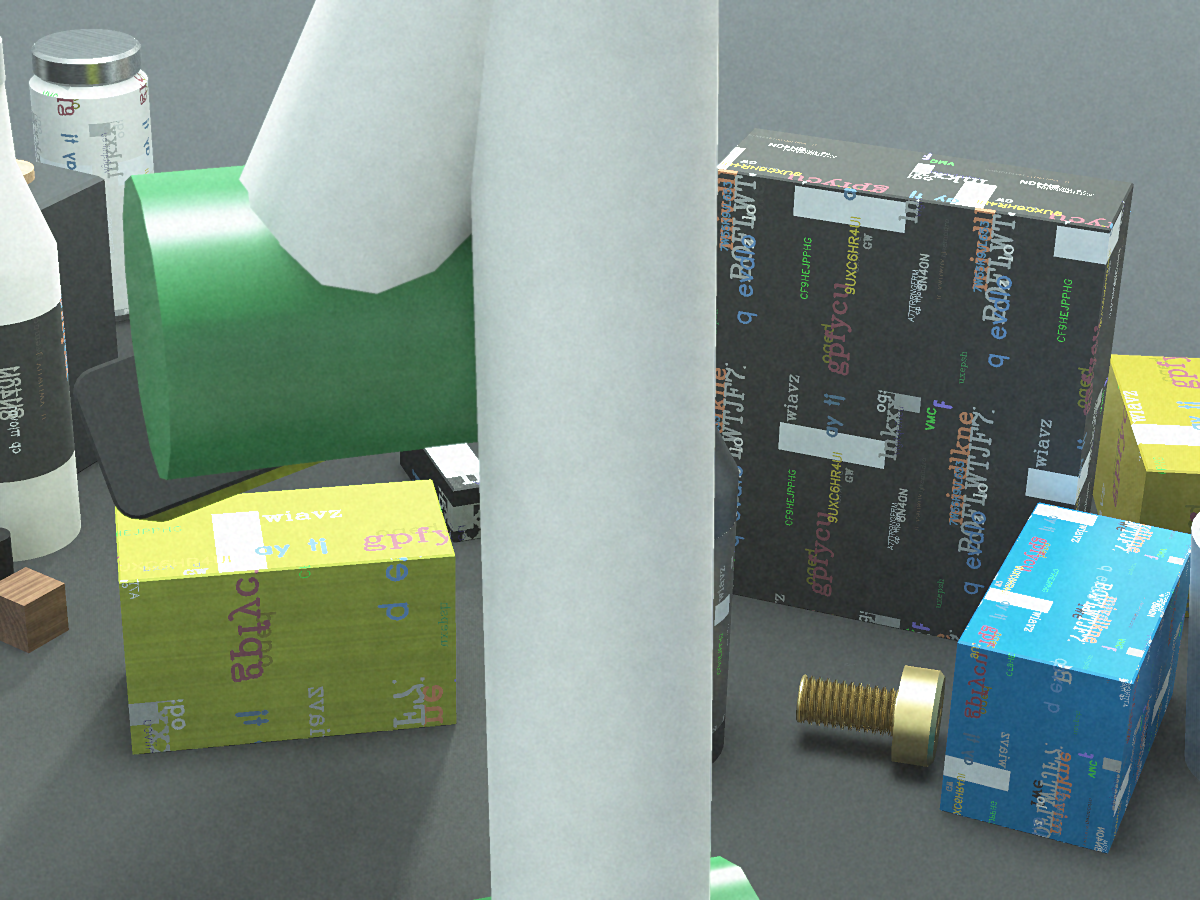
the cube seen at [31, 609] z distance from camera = 39.0 inches.
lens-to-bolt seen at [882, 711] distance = 36.6 inches.
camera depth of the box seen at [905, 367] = 38.4 inches.
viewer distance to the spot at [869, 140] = 62.0 inches.
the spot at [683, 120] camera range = 20.1 inches.
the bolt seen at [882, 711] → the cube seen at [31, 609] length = 13.9 inches.
